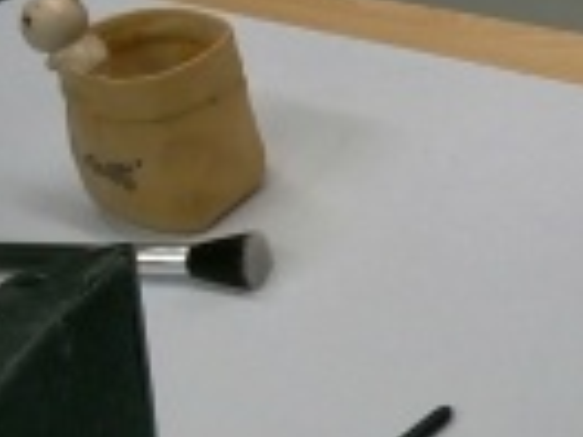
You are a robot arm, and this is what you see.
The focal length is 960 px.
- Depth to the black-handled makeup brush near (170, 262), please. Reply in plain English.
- About 40.5 cm.
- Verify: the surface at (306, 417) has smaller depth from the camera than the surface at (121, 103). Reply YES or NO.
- YES.
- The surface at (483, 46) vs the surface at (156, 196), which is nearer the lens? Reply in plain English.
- The surface at (156, 196) is closer to the camera.
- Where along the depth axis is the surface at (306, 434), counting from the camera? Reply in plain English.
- I'd say 32.3 cm.
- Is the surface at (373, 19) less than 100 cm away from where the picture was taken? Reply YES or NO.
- YES.
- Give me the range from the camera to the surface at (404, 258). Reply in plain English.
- About 39.1 cm.
